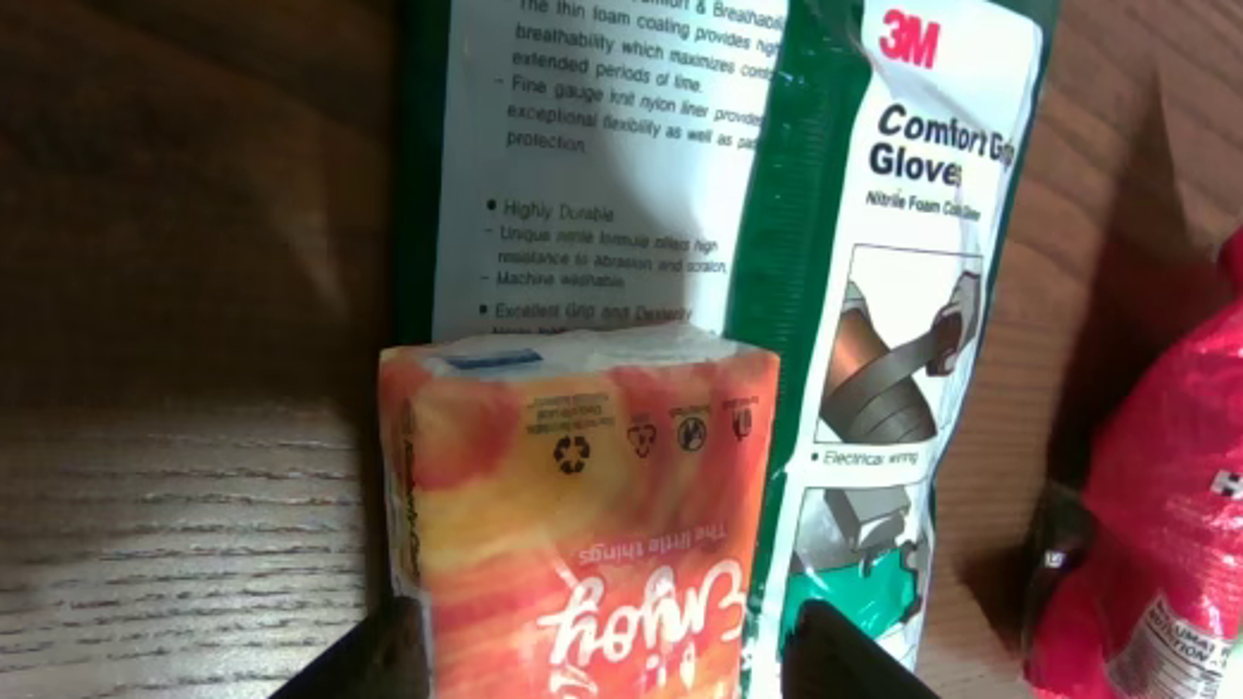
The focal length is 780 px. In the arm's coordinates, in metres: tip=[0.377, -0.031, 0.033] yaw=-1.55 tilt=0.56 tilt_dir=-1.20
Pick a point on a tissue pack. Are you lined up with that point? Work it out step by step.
Tissue pack: pixel (576, 583)
Where the gripper would land: (591, 642)
Error right in the image ≈ -0.002 m
Error up in the image ≈ 0.009 m
Image right, in the arm's axes = (cos(yaw), sin(yaw)) = (cos(-1.55), sin(-1.55)) = (0.021, -1.000)
Image up, in the arm's axes = (-sin(yaw), cos(yaw)) = (1.000, 0.021)
Move = error right × image right + error up × image up = -0.002 × (0.021, -1.000) + 0.009 × (1.000, 0.021) = (0.009, 0.002) m
New position = tip + move = (0.377, -0.031) + (0.009, 0.002) = (0.386, -0.029) m
Length of the move = √(0.009² + 0.002²) = 0.009 m
Lined up (within 0.02 m)? 0.009 < 0.02, so yes
